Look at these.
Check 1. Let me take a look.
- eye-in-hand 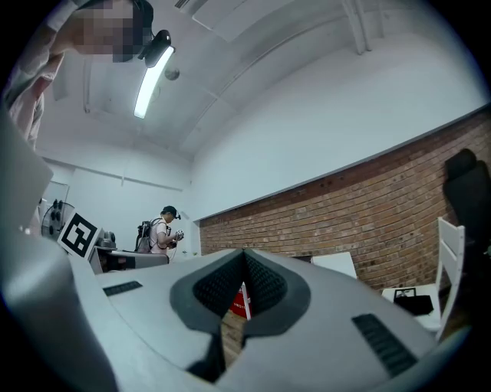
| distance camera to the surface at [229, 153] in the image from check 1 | 5.9 ft. |
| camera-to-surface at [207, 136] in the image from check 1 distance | 7.7 ft. |
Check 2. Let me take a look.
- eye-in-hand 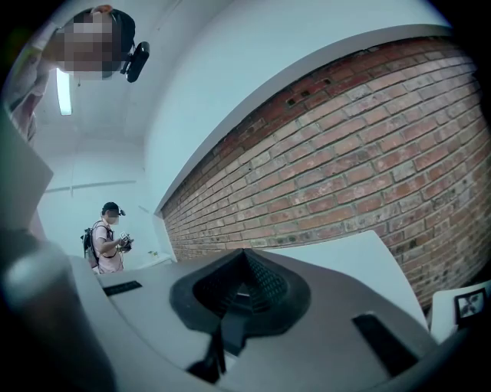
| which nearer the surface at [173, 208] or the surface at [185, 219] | The surface at [185, 219]. |
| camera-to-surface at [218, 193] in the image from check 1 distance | 5.8 ft. |
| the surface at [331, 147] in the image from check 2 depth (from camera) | 1.2 ft. |
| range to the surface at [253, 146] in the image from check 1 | 4.8 ft. |
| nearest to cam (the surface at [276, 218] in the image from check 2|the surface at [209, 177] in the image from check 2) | The surface at [276, 218] in the image from check 2. |
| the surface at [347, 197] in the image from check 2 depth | 1.1 ft. |
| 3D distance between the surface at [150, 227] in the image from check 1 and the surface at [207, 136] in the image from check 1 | 6.9 ft. |
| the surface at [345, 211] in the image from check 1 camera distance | 2.6 ft. |
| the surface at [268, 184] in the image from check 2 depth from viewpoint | 1.8 ft. |
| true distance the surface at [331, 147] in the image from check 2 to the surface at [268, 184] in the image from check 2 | 1.0 ft. |
